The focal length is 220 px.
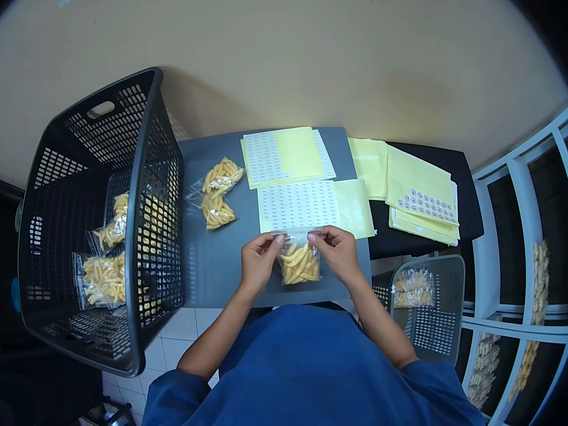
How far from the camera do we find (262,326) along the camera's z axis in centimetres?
41.5

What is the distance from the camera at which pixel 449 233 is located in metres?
0.617

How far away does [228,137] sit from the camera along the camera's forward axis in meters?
0.619

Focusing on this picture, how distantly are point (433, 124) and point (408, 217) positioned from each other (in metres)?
0.462

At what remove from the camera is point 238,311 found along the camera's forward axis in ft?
1.209

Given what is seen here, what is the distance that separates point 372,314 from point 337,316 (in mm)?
79

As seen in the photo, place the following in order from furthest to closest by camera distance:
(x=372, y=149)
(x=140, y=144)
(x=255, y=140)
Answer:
(x=372, y=149) → (x=255, y=140) → (x=140, y=144)

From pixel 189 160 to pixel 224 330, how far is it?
0.476m

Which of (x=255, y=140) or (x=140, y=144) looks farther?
(x=255, y=140)

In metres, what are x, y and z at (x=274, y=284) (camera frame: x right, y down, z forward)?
(-0.022, 0.177, 0.525)

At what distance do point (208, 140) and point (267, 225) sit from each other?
0.326m

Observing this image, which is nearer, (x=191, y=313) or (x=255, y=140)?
(x=255, y=140)

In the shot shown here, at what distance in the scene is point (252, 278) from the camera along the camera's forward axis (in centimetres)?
38.2

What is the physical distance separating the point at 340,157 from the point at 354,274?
349 millimetres

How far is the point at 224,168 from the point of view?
557mm

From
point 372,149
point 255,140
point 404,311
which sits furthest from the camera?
point 404,311

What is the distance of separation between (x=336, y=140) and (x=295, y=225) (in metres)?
0.284

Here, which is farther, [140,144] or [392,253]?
[392,253]

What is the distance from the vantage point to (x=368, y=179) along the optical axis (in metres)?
0.659

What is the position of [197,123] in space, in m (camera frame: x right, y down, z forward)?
(-0.234, -0.255, 0.540)

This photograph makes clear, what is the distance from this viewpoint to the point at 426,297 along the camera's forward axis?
831 millimetres

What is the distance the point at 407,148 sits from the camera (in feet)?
2.325

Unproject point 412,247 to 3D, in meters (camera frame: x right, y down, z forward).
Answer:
(0.437, 0.108, 0.637)
